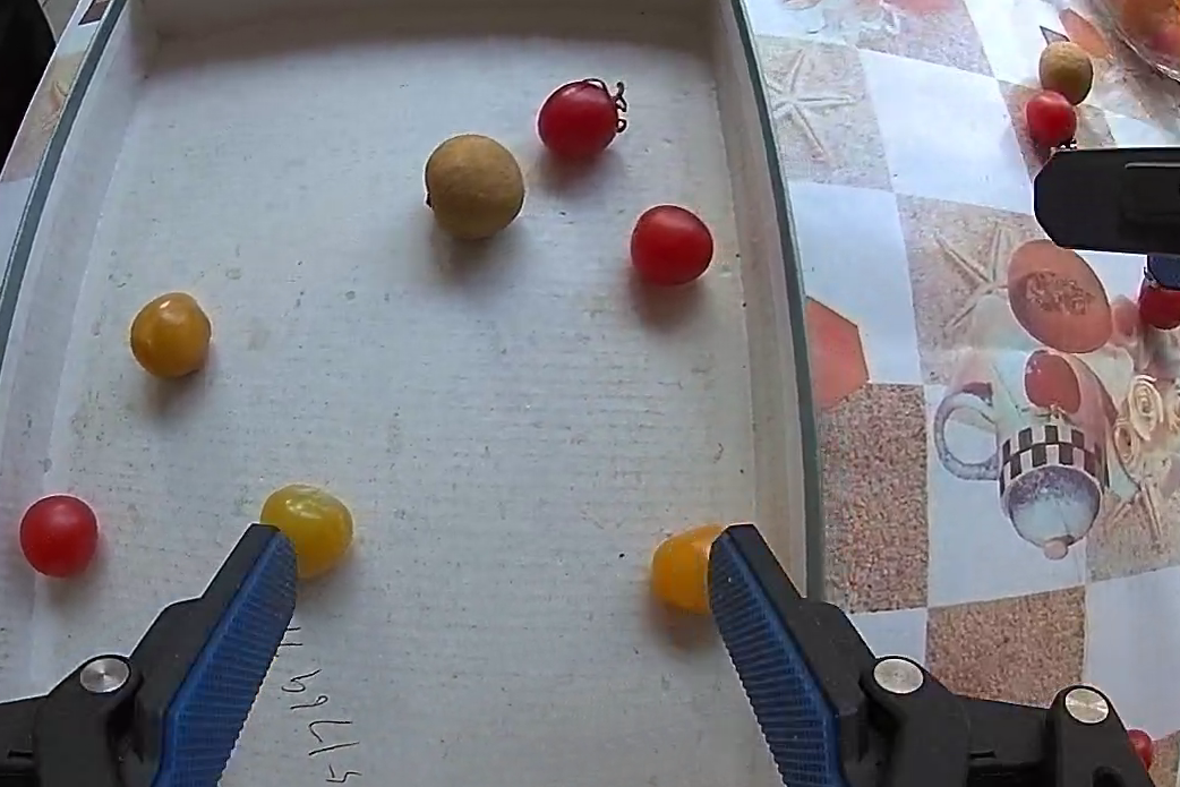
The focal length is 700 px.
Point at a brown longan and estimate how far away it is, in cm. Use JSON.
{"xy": [476, 185], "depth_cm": 17.3}
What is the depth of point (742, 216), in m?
0.187
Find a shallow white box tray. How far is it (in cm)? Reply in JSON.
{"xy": [427, 415], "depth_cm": 17.8}
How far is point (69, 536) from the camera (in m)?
0.157
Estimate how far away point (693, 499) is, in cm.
16.9
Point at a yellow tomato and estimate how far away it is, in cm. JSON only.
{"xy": [308, 529], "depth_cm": 15.2}
